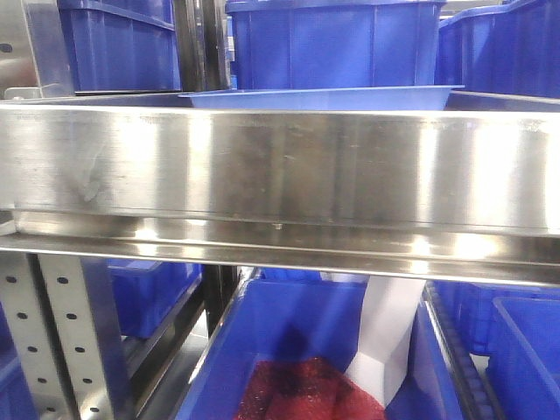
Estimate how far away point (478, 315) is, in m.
0.911
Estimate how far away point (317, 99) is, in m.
0.489
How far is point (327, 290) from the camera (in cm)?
87.3
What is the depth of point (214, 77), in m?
1.065
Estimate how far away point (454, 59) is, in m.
0.887
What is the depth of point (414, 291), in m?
0.794
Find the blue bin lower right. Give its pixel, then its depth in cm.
(508, 325), 77.2 cm
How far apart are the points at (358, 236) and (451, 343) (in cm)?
83.7
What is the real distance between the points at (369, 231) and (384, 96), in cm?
23.9
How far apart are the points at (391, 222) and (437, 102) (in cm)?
27.6
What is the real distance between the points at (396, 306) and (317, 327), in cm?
17.7
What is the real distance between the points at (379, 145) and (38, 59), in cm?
33.3
